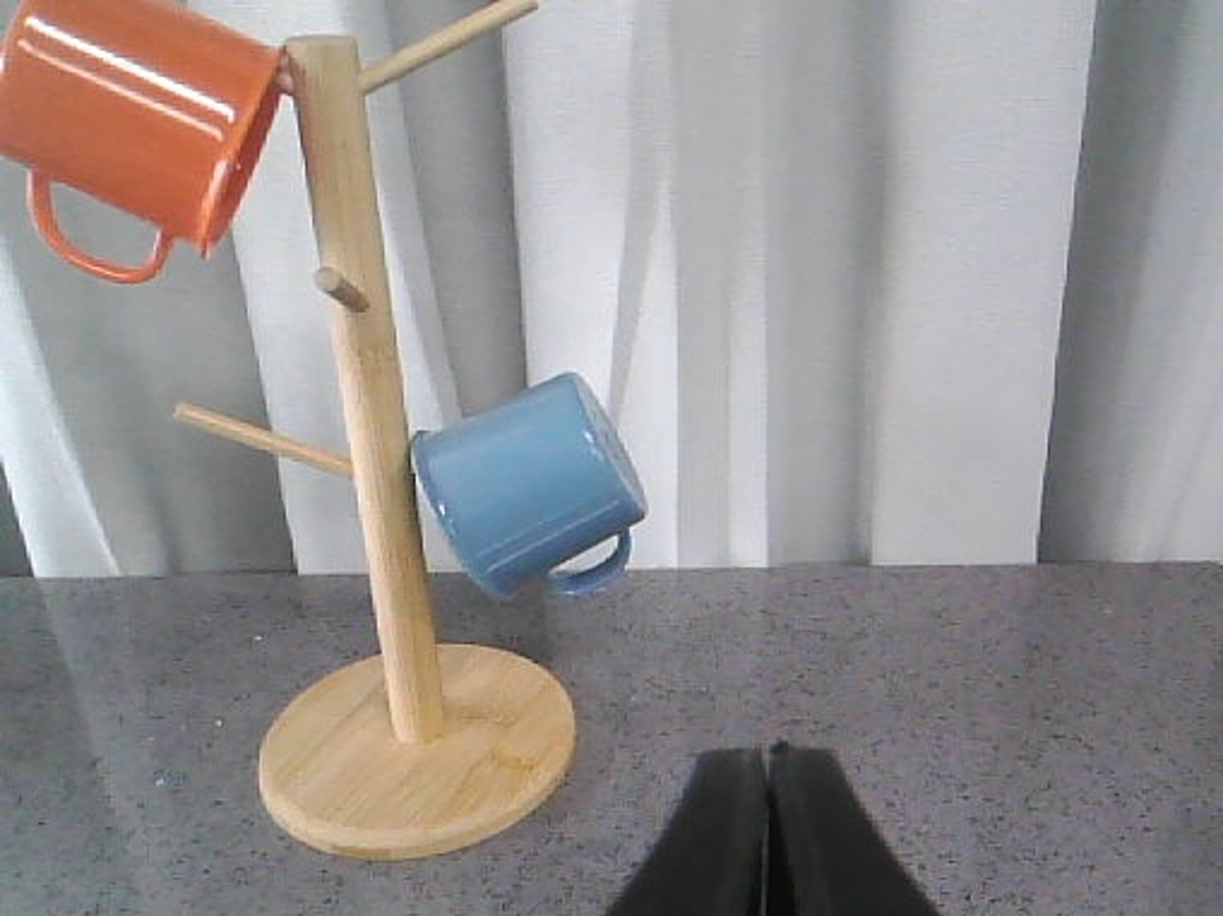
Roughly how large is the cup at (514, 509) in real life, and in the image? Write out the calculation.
True size: about 7.5 cm
Endpoints: (447, 537), (629, 462)
Size in pixels = sqrt((629 - 447)^2 + (537 - 462)^2) = 197 px
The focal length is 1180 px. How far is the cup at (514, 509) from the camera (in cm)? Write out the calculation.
Depth = focal length * true size / size in pixels = 1180 * 7.5 / 197 = 44.9 cm
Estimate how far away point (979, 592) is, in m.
0.652
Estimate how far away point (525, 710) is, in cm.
53.7
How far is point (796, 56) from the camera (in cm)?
54.3
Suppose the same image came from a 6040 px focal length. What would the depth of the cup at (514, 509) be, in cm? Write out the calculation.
Depth = focal length * true size / size in pixels = 6040 * 7.5 / 197 = 229.9 cm
